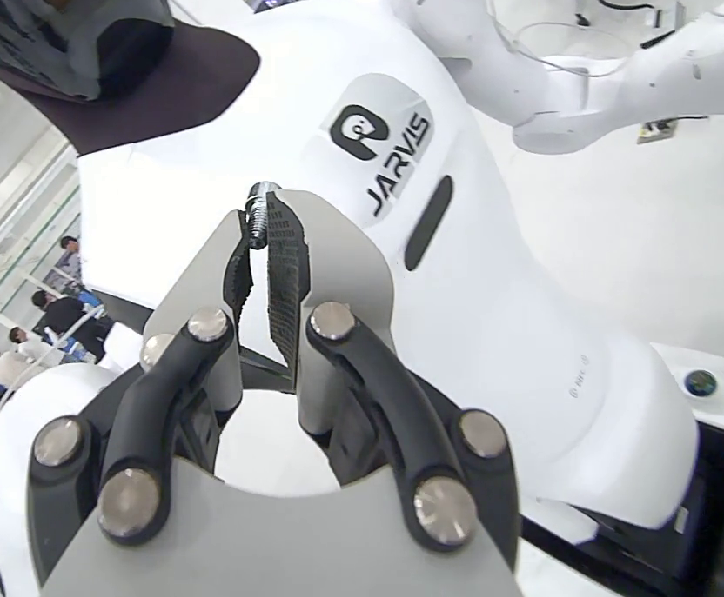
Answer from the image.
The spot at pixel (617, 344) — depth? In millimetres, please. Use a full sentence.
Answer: Looking through the camera, the spot at pixel (617, 344) is about 436 millimetres away.
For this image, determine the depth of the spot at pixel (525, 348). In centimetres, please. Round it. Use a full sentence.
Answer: The camera sees the spot at pixel (525, 348) at a depth of 36 centimetres.
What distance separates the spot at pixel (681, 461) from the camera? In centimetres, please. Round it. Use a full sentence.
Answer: Measured from the camera, the spot at pixel (681, 461) is 49 centimetres away.
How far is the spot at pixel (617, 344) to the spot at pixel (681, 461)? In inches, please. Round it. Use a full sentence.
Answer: In the real scene, the spot at pixel (617, 344) and the spot at pixel (681, 461) are separated by 6 inches, point to point.
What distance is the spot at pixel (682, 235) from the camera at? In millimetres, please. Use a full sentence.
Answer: The spot at pixel (682, 235) sits 1226 millimetres from the camera.
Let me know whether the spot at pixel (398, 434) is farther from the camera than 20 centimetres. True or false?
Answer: false
